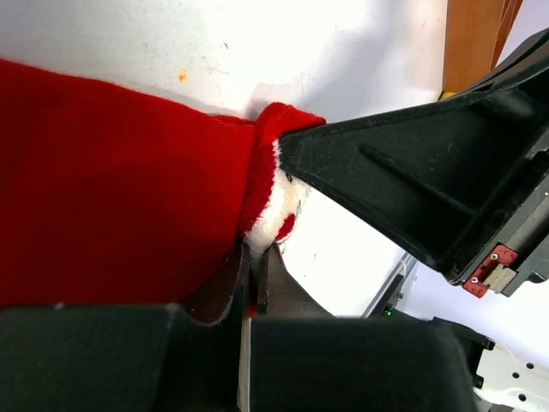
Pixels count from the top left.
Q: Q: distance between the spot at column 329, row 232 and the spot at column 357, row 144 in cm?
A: Estimated: 13.1 centimetres.
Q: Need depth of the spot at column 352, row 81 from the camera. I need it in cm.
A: 20.7 centimetres or so.
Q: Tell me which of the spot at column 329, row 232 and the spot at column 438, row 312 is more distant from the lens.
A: The spot at column 438, row 312 is the more distant one.
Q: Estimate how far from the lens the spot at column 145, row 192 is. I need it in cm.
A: Close to 10.2 centimetres.
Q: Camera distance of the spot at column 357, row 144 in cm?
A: Somewhere near 13.2 centimetres.
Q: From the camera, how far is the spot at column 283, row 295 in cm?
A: Somewhere near 8.6 centimetres.
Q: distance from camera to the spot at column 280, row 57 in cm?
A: Close to 14.4 centimetres.
